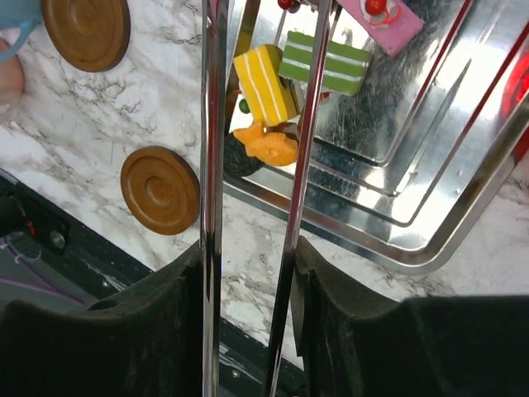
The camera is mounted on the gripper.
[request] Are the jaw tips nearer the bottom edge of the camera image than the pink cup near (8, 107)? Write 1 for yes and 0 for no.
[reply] 1
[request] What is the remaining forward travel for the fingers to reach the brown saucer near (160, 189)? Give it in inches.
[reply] roughly 7.0 inches
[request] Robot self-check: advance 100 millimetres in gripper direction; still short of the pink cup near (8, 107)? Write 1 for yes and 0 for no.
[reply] 1
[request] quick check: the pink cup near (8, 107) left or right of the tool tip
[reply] left
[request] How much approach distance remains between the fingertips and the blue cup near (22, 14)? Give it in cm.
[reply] roughly 28.5 centimetres
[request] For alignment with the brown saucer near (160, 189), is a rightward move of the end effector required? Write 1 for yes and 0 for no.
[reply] 0
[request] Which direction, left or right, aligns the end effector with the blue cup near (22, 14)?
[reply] left
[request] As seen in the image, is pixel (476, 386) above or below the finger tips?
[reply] below
